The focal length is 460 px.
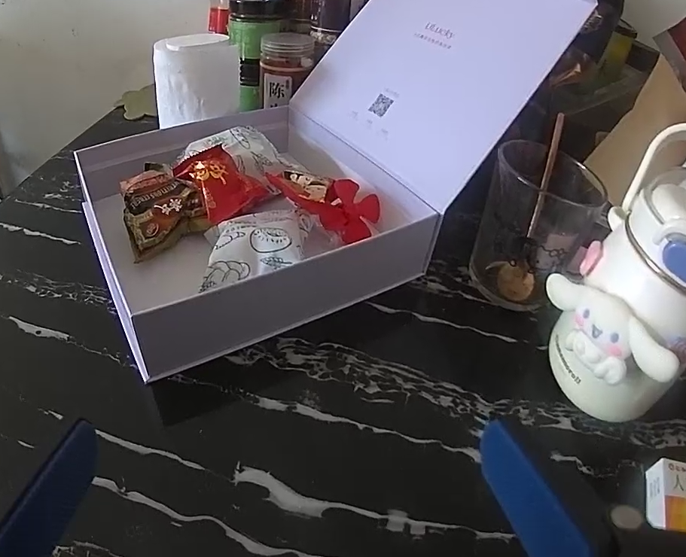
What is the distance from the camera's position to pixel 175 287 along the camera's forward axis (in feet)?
1.047

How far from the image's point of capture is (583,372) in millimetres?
259

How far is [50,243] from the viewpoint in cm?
34.2

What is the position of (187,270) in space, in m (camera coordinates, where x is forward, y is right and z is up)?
(0.332, -0.115, 0.006)

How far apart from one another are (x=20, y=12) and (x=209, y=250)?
68.8 cm

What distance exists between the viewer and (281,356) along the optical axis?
29.2cm

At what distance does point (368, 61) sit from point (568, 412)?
0.341 meters

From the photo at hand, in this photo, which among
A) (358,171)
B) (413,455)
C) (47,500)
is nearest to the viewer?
(47,500)

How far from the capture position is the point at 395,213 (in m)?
0.370

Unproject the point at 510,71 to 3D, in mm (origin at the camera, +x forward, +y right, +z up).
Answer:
(318, 134, 159)

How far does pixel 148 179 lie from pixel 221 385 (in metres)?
0.180

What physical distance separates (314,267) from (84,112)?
2.243 feet

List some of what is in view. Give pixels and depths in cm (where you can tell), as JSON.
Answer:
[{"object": "snack packets", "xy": [217, 208], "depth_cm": 33.5}, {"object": "glass cup", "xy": [533, 230]}, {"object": "white cartoon bottle", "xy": [639, 305], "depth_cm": 21.6}, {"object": "white box", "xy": [217, 320], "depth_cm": 26.2}]

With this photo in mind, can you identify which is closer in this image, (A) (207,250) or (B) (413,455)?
(B) (413,455)

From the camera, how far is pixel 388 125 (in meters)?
0.374

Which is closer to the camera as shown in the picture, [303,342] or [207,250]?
[303,342]

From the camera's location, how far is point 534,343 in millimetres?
327

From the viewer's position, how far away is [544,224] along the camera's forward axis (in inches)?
11.35
